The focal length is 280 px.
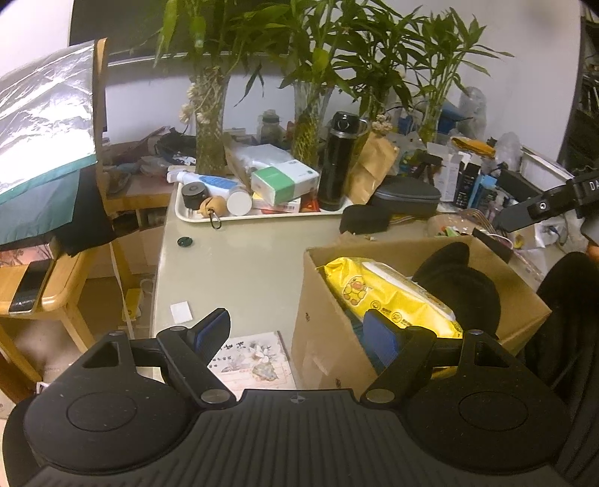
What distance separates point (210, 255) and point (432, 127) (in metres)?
0.836

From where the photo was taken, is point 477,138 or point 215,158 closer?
point 215,158

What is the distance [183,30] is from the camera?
41.1cm

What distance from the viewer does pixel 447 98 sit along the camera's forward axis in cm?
125.5

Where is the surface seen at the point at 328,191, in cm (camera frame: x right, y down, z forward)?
(7.8, -14.1, 66.3)

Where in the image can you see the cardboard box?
(376,255)

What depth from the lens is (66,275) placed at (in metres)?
0.415

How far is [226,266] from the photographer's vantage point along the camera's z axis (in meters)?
0.485

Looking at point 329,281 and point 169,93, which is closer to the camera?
point 329,281

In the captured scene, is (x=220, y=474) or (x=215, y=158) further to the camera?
(x=215, y=158)

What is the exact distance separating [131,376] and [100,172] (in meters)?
0.794

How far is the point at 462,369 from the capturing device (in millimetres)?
65

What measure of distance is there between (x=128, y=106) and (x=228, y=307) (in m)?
1.071

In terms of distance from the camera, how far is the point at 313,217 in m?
0.647

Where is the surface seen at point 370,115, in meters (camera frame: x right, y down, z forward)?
(0.223, -0.407, 0.752)

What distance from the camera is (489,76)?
1.064 m

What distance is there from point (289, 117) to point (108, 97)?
0.830 metres

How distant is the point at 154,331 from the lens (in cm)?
35.0
